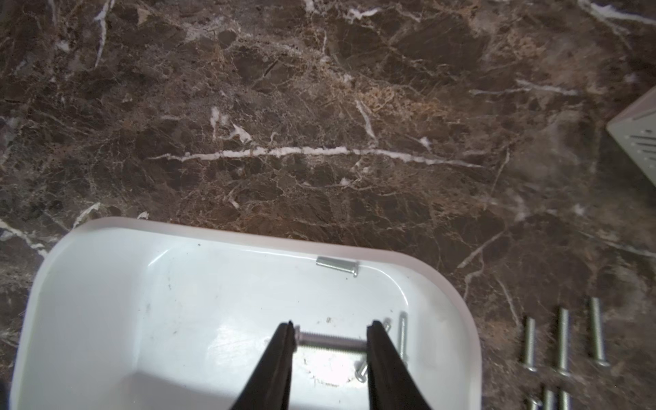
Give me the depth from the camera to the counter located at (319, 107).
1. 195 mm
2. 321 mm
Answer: 1
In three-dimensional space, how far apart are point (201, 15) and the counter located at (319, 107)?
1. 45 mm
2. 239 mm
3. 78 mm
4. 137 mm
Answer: 4
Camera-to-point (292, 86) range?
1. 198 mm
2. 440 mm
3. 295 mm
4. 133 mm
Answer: 1
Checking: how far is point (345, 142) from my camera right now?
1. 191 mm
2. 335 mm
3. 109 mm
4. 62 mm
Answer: 1
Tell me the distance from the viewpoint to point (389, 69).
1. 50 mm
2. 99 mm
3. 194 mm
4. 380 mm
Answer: 3
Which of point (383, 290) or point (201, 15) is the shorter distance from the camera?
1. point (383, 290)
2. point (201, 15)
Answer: 1
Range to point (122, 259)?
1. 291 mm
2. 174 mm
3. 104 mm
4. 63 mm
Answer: 2
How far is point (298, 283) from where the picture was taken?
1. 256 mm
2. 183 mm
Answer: 2
